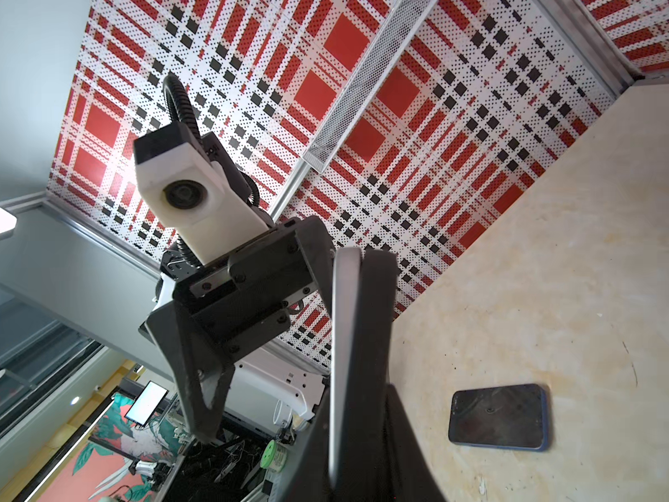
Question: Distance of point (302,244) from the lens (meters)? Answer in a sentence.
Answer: Point (302,244) appears at a camera distance of 0.187 m.

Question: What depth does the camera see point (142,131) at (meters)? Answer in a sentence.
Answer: In camera coordinates, point (142,131) has a depth of 0.700 m.

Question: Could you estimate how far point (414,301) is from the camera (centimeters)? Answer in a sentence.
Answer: Measured from the camera, point (414,301) is 72.4 cm away.

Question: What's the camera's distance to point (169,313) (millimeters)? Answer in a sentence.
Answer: The camera is separated from point (169,313) by 179 mm.

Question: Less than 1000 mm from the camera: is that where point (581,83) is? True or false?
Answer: true

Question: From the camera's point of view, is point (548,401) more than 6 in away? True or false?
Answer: true

